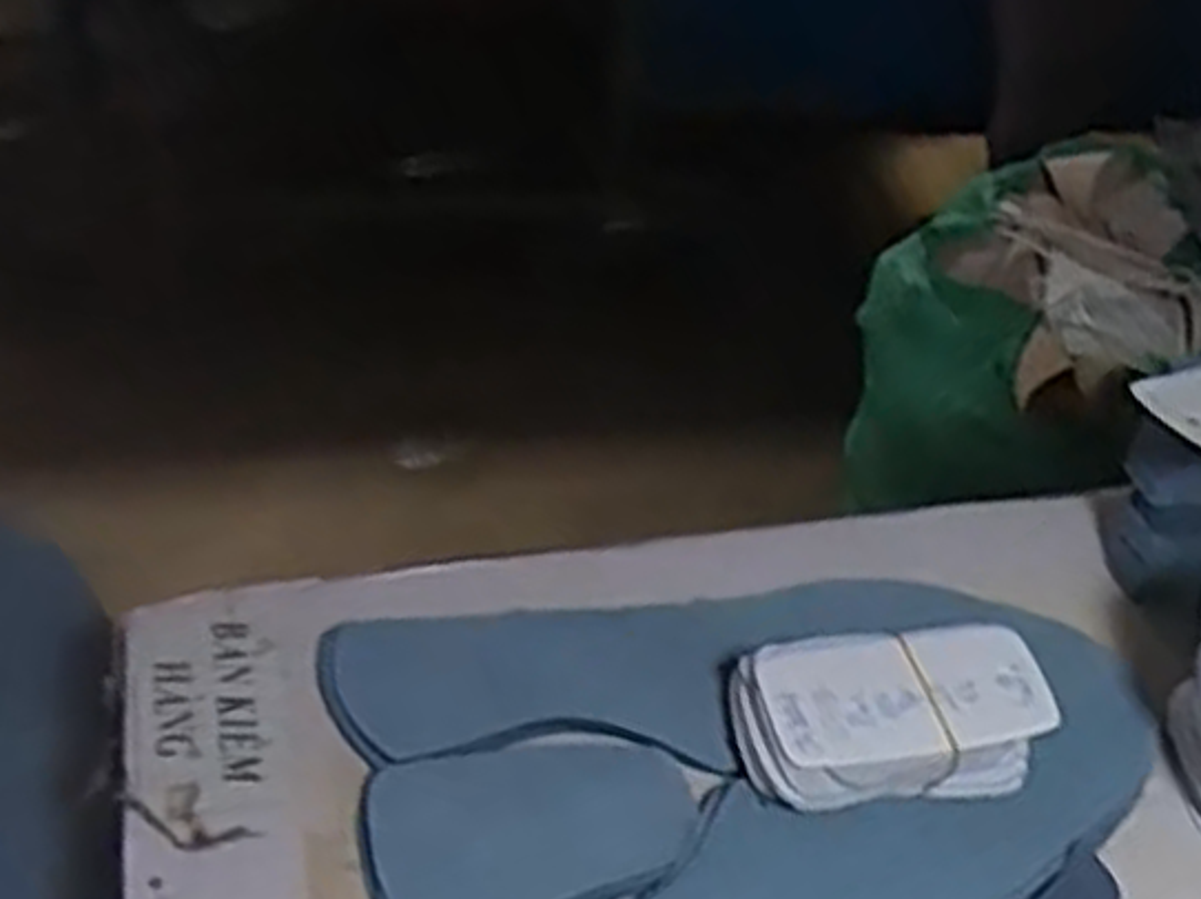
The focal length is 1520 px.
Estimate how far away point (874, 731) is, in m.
0.522
